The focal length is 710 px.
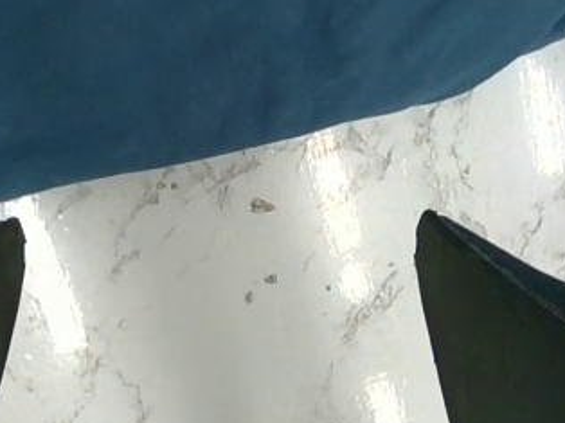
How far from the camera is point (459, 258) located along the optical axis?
0.126 metres

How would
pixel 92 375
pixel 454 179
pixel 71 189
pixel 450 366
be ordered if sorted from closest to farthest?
pixel 450 366 < pixel 71 189 < pixel 92 375 < pixel 454 179

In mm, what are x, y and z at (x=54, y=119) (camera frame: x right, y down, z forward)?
(-83, -33, 249)

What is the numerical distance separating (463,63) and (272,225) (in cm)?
10.1

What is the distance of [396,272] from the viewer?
1.072ft

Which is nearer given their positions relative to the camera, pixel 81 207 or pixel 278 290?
pixel 81 207

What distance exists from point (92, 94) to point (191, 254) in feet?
0.262

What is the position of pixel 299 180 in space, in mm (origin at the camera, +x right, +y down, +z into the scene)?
(7, -13, 297)

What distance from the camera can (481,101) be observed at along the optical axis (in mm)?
313

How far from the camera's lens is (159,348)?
0.302 meters

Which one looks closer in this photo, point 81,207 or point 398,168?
point 81,207

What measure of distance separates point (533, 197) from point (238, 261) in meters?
0.143

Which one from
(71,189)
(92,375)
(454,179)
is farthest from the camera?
(454,179)

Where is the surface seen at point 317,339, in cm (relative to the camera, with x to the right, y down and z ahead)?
(1.5, 5.7, 32.5)

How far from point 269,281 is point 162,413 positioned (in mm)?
74

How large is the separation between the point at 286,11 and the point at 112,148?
0.084 meters

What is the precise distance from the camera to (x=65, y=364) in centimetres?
29.0

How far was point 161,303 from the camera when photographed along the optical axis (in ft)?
0.968

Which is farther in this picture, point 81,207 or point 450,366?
point 81,207

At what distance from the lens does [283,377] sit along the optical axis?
326 millimetres

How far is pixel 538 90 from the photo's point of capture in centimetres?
32.0

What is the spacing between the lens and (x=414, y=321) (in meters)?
0.339

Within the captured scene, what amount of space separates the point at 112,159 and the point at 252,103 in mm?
57
